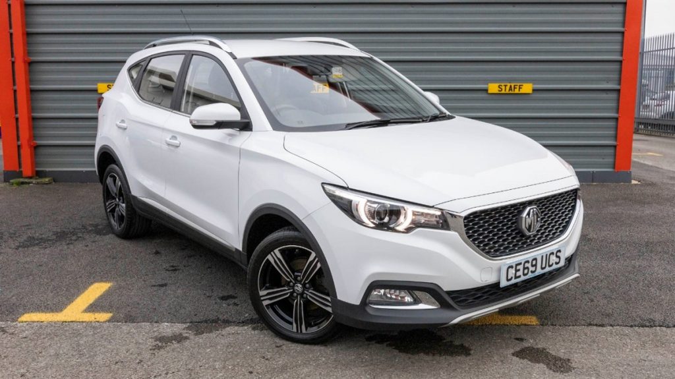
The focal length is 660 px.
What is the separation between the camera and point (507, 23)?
845 cm

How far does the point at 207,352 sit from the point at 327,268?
0.89 metres

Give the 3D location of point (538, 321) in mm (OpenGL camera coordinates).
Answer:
(1226, -807, -3988)

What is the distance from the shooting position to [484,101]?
8.60 m

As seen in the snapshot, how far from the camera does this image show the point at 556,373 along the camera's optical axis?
10.9 feet

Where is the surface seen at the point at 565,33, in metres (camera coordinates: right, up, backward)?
(2.94, 2.01, -8.44)

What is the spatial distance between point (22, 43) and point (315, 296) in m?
6.71

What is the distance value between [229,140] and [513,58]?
218 inches

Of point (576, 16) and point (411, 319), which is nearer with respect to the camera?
point (411, 319)

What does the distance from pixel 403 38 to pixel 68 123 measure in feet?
14.9

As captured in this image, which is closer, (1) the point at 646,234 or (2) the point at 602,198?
(1) the point at 646,234

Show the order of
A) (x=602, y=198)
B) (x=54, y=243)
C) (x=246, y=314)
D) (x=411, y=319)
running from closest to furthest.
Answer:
(x=411, y=319), (x=246, y=314), (x=54, y=243), (x=602, y=198)

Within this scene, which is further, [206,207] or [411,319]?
[206,207]

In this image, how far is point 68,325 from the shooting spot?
13.1 ft

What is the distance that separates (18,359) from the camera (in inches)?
139

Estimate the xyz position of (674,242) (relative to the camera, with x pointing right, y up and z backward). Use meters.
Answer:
(2.98, -0.47, -5.78)

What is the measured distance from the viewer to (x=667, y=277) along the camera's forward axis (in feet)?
15.8

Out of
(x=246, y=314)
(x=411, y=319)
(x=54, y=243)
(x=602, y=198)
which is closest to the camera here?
(x=411, y=319)

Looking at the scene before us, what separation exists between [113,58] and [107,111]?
10.1ft

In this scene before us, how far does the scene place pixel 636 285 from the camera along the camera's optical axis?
4.63 m

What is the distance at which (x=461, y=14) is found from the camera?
8.44 m

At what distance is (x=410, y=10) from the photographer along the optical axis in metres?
8.41

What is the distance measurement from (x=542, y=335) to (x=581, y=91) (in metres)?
5.56
